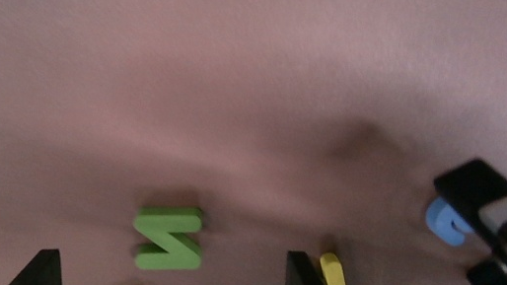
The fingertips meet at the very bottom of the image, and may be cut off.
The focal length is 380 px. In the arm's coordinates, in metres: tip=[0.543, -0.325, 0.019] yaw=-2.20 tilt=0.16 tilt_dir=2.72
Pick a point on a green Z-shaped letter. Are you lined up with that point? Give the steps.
Green Z-shaped letter: pixel (173, 251)
Going straight down, the gripper lands at: (174, 248)
Offset right in the picture ≈ -0.001 m
Offset up in the picture ≈ -0.002 m
Picture right, in the arm's axes = (cos(yaw), sin(yaw)) = (cos(-2.20), sin(-2.20)) = (-0.589, -0.808)
Picture up, in the arm's axes = (-sin(yaw), cos(yaw)) = (0.808, -0.589)
Move = offset right × picture right + offset up × picture up = -0.001 × (-0.589, -0.808) + (-0.002) × (0.808, -0.589) = (-0.001, 0.002) m
New position = tip + move = (0.543, -0.325) + (-0.001, 0.002) = (0.542, -0.323) m
Length of the move = √((-0.001)² + 0.002²) = 0.002 m
Lined up (within 0.02 m)? 0.002 < 0.02, so yes
